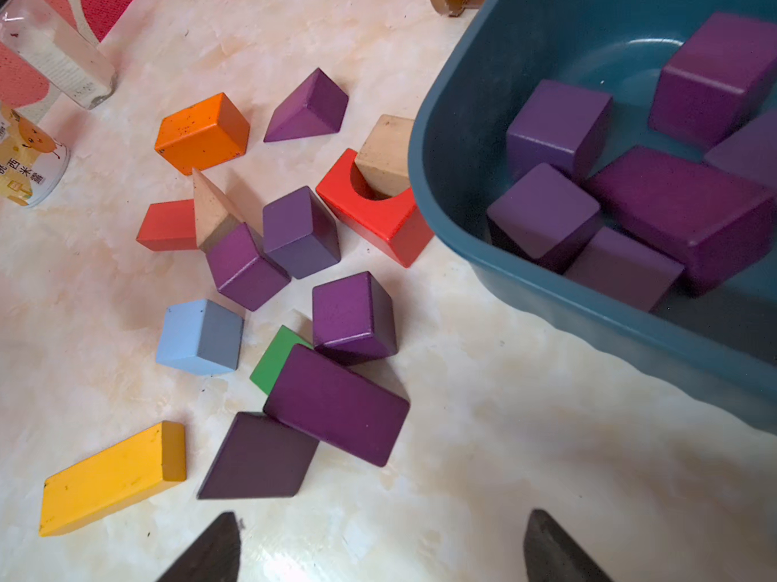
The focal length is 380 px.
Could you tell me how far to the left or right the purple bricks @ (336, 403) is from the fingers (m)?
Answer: 0.02 m left.
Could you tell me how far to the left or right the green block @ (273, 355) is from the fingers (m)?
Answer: 0.05 m left.
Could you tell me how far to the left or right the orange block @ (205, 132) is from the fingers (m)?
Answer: 0.12 m left.
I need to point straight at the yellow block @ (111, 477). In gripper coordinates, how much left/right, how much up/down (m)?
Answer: 0.14 m left and 0.08 m down.
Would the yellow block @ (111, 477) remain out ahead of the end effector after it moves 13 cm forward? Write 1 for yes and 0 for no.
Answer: 0
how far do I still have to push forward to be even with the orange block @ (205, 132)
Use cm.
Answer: Around 22 cm.
